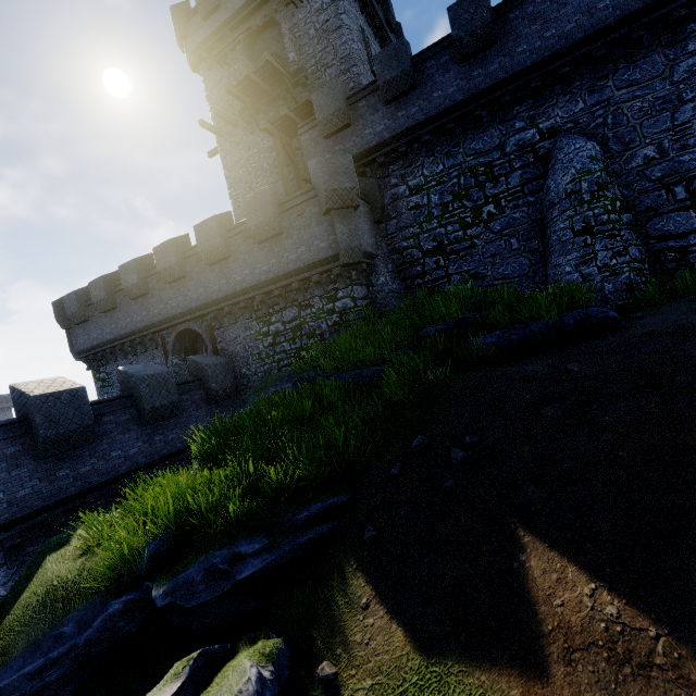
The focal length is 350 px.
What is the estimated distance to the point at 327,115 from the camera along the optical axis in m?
15.1

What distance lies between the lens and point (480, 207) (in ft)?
45.2

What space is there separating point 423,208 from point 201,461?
12.8m

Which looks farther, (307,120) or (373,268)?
(307,120)

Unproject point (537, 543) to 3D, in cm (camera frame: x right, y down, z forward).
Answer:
(237, 244, 435)

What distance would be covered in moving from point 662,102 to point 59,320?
101 ft

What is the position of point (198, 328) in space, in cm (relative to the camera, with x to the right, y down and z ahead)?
(-752, -96, 1750)

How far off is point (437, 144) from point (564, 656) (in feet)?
51.6

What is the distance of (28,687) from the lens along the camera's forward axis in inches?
196

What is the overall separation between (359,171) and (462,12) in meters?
6.24

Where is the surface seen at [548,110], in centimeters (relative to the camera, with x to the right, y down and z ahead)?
(716, -848, 1242)

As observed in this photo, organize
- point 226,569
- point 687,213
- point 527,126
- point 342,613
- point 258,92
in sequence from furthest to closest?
point 258,92
point 527,126
point 687,213
point 226,569
point 342,613

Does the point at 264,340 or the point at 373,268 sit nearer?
the point at 373,268

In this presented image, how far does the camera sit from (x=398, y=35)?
25.4 metres

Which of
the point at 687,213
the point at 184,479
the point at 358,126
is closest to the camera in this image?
the point at 184,479

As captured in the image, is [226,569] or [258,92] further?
[258,92]

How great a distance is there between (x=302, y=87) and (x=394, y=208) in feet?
30.7

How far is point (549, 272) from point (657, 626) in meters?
11.5

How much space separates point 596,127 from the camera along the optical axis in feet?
39.0

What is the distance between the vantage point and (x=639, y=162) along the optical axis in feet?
37.7

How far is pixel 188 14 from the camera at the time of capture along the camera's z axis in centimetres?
2092

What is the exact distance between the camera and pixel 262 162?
2025 cm

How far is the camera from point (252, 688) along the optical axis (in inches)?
135
